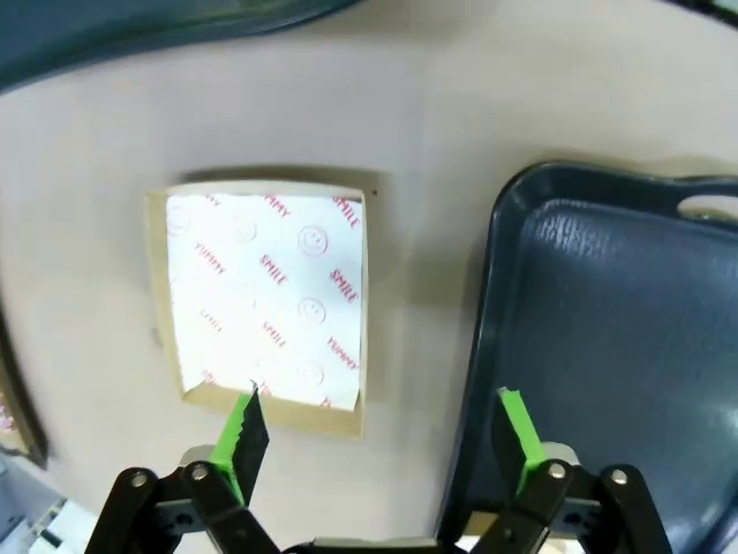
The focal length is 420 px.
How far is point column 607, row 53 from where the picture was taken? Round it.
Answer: approx. 17cm
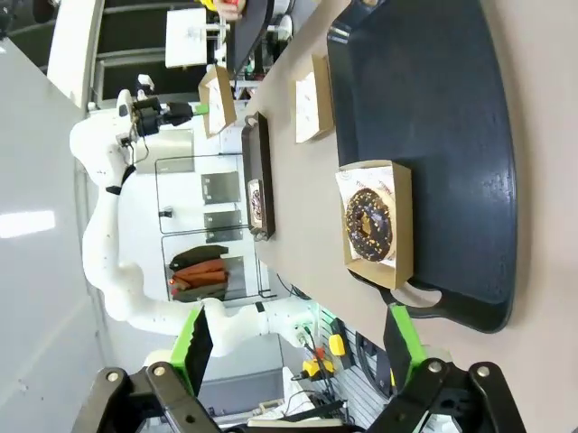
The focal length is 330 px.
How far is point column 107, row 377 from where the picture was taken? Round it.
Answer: approx. 8cm
